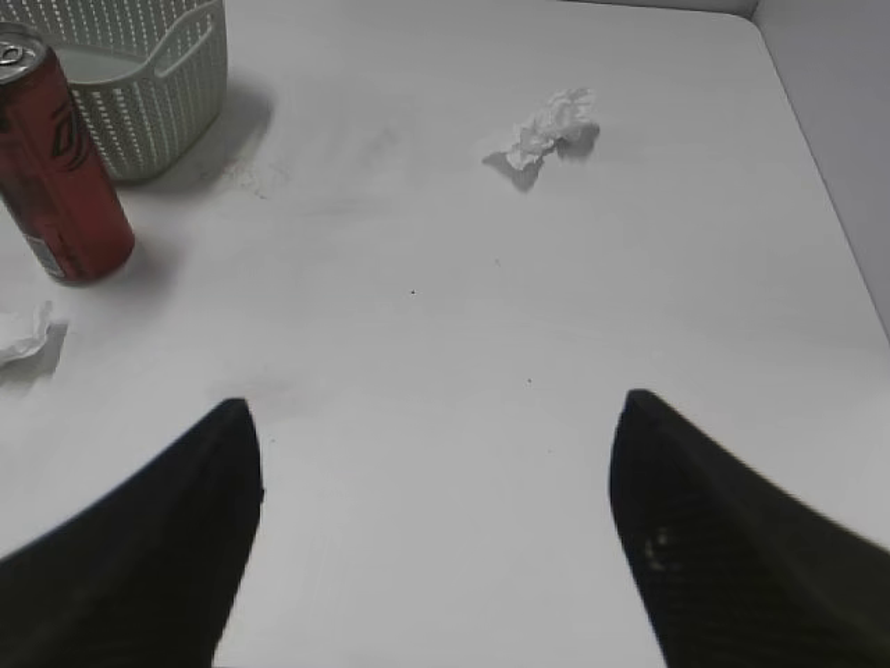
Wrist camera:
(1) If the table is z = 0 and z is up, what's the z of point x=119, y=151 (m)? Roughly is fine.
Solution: 0.04
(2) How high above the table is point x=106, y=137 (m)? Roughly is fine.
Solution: 0.05
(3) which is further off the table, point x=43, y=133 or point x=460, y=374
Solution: point x=43, y=133
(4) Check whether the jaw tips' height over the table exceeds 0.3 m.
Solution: no
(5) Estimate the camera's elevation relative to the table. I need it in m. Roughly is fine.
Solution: 0.35
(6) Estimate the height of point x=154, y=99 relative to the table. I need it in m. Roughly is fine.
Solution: 0.07
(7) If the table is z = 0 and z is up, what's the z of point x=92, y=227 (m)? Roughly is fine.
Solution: 0.04
